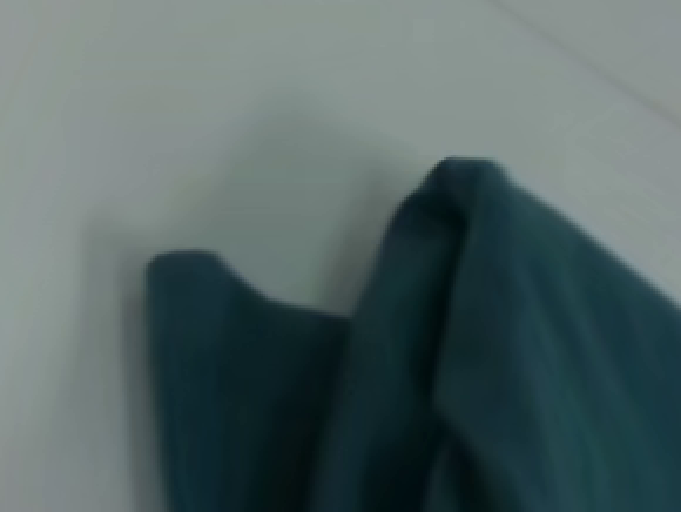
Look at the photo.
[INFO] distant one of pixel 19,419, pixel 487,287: Pixel 487,287
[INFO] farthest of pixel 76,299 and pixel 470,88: Pixel 470,88
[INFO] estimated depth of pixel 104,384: 9 inches
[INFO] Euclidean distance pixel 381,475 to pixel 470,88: 5 inches
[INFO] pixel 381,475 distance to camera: 10 inches
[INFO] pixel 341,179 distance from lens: 12 inches
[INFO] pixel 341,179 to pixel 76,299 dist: 3 inches
